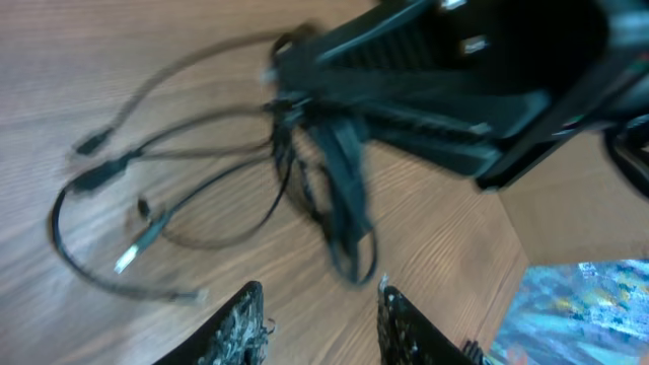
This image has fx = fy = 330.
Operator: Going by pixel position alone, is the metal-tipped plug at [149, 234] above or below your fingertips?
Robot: above
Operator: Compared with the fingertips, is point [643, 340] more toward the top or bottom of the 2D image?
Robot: bottom
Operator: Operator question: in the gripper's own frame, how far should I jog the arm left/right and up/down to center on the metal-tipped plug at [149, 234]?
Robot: 18.5 cm to the left / 12.9 cm down
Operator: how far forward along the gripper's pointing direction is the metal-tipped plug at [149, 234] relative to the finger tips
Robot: 21.5 cm
